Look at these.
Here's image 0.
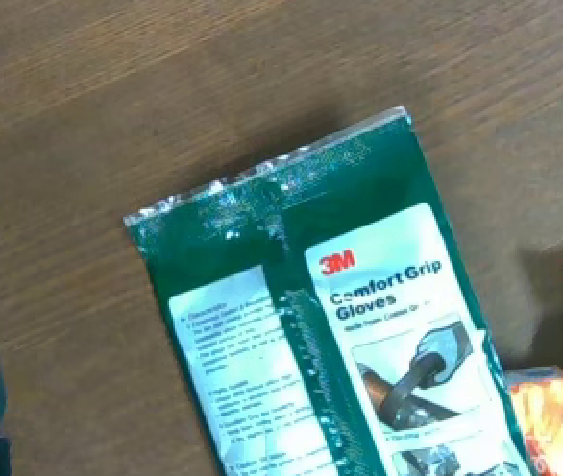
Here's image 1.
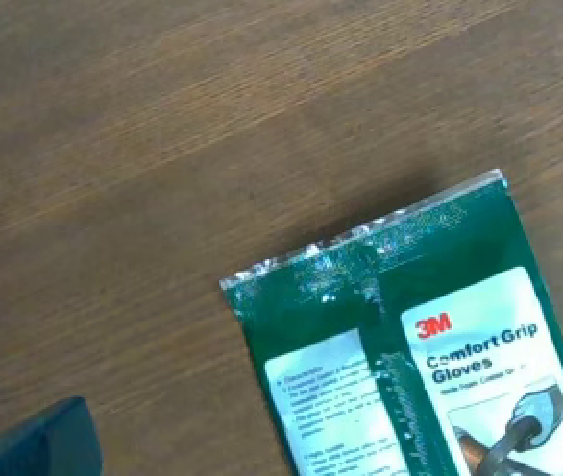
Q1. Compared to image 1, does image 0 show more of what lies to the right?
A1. Yes

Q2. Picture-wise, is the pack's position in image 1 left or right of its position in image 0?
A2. Right

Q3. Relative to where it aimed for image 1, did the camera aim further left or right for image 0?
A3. Right

